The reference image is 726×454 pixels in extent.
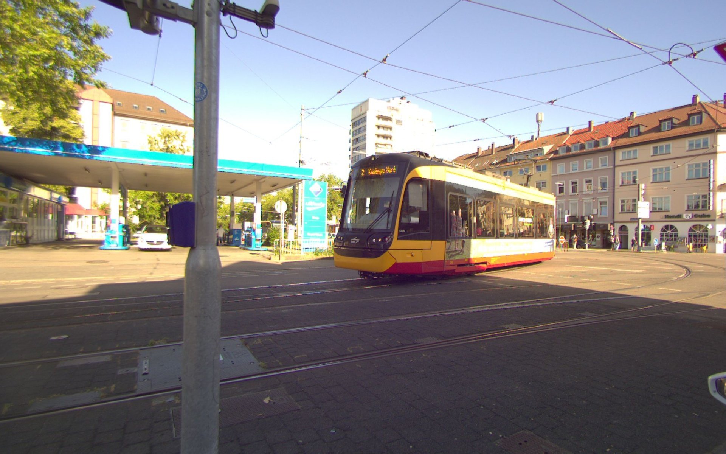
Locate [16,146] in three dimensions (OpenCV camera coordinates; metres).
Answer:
(-15.93, -3.64, 16.98)

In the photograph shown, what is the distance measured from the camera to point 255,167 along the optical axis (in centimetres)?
2242

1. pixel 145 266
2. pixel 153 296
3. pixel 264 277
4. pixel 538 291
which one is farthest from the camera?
pixel 145 266

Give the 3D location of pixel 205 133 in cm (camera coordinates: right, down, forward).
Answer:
(-72, -41, 166)

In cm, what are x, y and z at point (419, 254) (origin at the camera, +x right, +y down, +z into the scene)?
(141, 63, 967)

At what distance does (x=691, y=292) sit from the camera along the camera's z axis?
29.3 ft

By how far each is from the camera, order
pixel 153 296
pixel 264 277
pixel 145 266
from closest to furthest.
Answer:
1. pixel 153 296
2. pixel 264 277
3. pixel 145 266

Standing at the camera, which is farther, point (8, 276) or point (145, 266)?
point (145, 266)

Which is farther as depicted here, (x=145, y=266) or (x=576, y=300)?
(x=145, y=266)

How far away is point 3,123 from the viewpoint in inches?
1867

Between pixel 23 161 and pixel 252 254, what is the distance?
14.1 meters

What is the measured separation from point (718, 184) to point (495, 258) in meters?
49.7

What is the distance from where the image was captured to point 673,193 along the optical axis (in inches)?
1907

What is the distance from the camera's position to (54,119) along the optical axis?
4332 cm

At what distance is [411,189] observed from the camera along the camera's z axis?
9.42 meters

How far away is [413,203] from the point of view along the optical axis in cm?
1083

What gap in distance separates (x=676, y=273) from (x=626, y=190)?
4854 cm

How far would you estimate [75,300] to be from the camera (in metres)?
6.81

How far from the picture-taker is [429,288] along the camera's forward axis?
8812mm

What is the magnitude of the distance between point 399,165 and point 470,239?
3375mm

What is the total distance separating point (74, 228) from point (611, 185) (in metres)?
72.2

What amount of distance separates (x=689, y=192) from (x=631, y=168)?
7.57m

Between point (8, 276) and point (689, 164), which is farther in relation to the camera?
point (689, 164)
